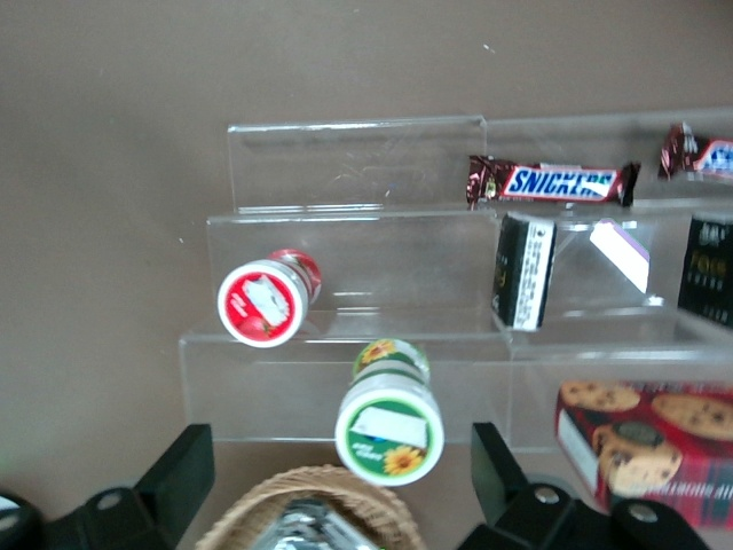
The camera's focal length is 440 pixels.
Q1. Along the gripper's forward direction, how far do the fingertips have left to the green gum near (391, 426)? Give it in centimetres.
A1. 6.2 cm

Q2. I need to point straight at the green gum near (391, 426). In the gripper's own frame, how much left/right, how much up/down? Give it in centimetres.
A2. Right 1.9 cm; down 3.1 cm

